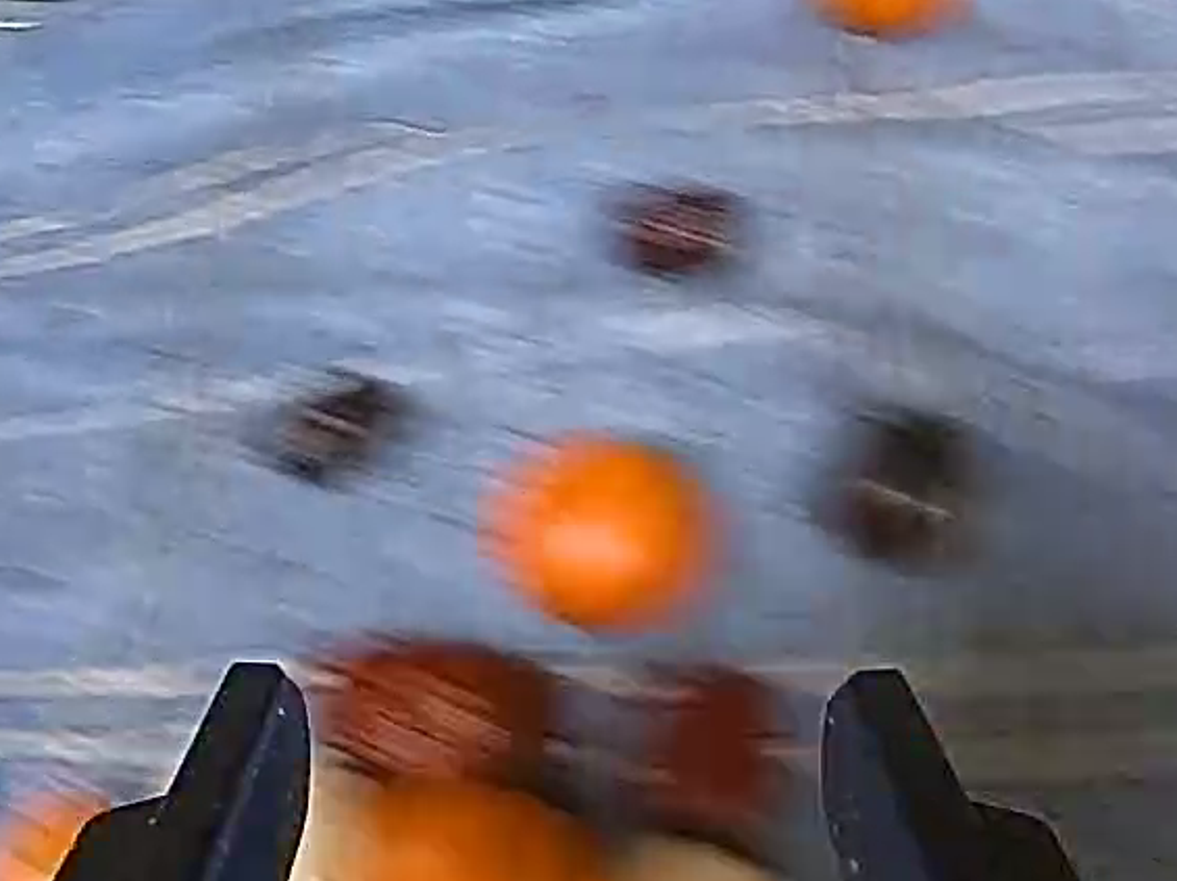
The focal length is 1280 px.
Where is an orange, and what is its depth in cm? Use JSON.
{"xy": [594, 527], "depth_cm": 20.8}
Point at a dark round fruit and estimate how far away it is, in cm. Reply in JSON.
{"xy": [907, 471], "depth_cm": 20.1}
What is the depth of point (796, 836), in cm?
18.5
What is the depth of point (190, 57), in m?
0.370
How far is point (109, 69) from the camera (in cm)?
38.0
